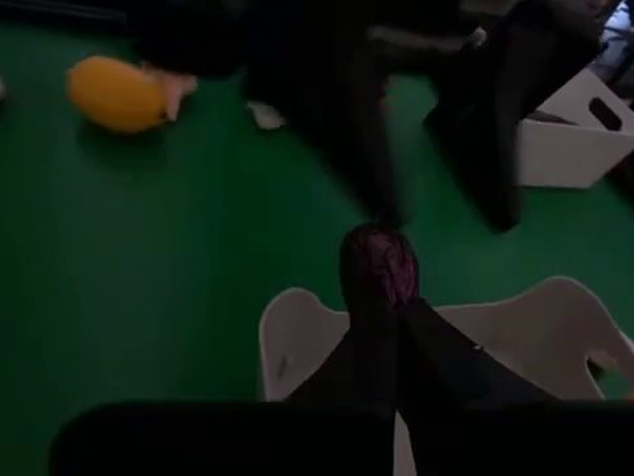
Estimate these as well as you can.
The photo places the point at [558, 356] at a depth of 25.2cm.
The range from the camera to the dark purple vegetable near [381, 265] is 10.5cm.
The depth of the point at [91, 94] is 31.5cm.
In this image, the depth of the point at [120, 29] is roughly 43.0cm.
